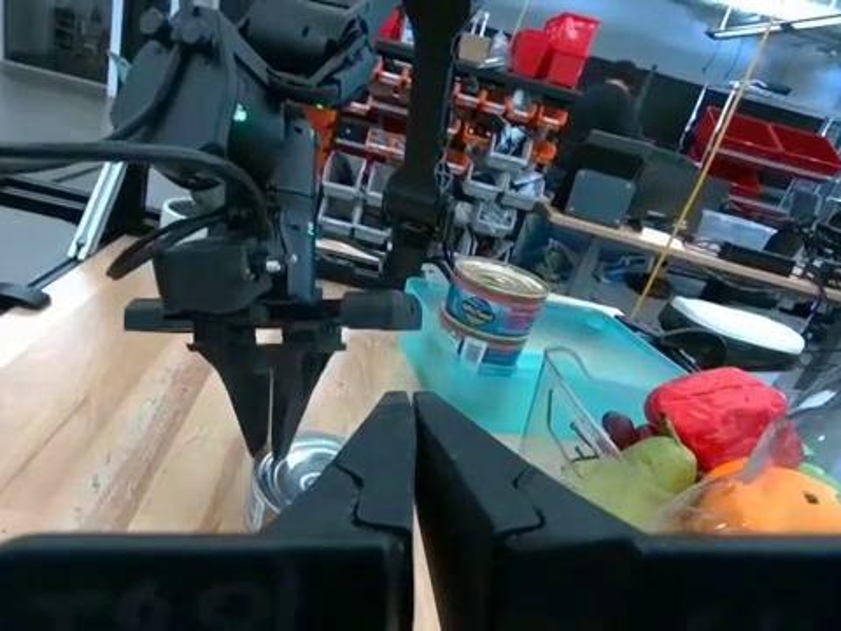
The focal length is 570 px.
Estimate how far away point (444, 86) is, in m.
0.58
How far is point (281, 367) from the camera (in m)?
0.32
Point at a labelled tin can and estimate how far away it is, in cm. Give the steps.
Location: (496, 295)
Opposite edges: (451, 286), (538, 311)
Span in the image = √((538 - 451)² + (311 - 286)²) = 91 px
Physical span ≈ 7.6 cm
Distance = focal length × physical span / span in the image = 570 × 7.6 / 91 = 47.6 cm
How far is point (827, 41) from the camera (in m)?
3.65
